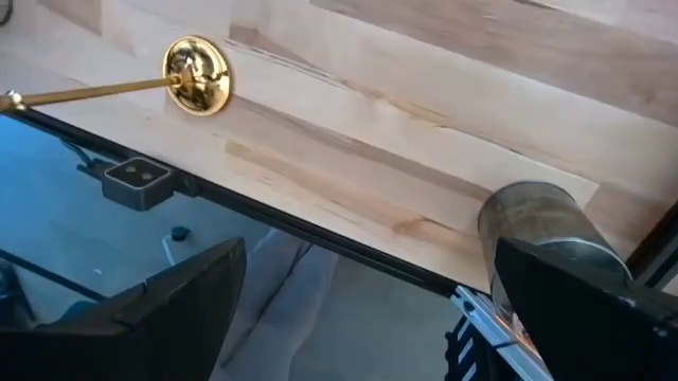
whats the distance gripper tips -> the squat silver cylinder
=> 16.5 centimetres
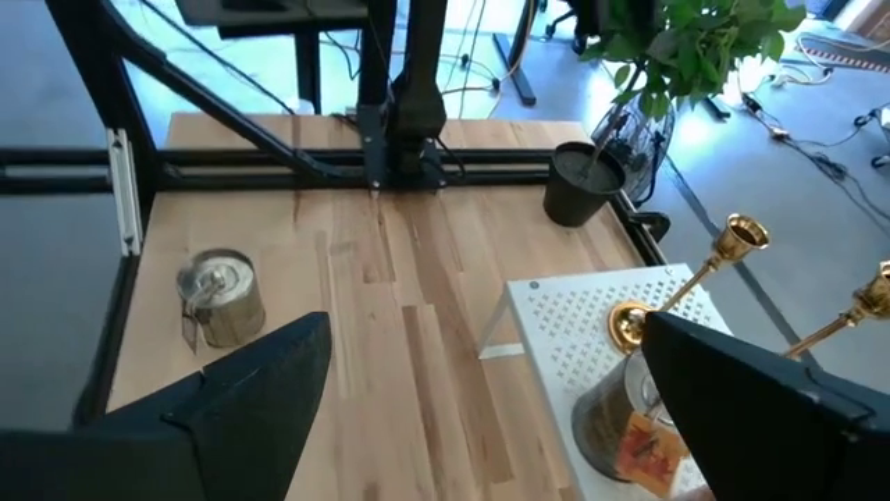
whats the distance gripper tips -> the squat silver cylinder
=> 44.1 centimetres
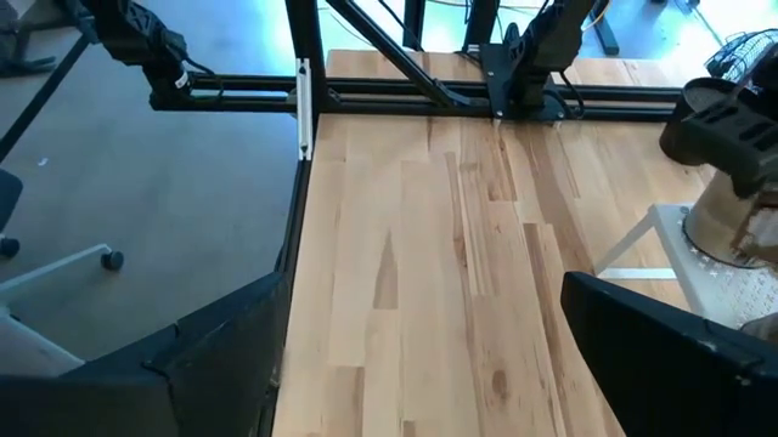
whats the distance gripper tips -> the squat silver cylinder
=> 35.7 centimetres
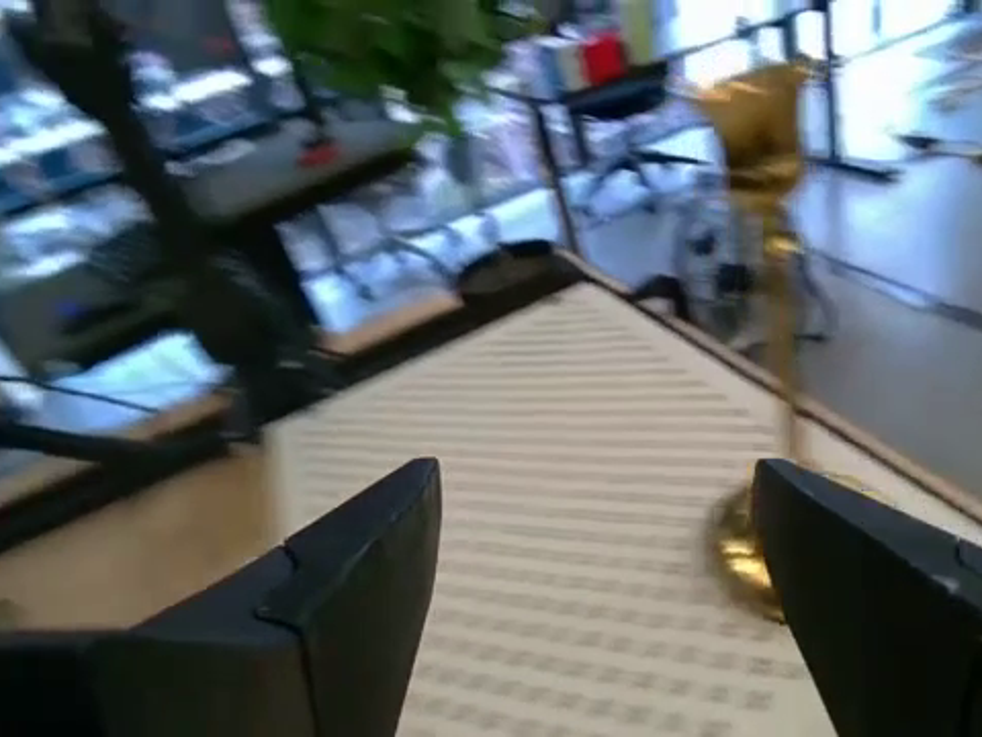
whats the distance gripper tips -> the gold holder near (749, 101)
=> 10.0 centimetres
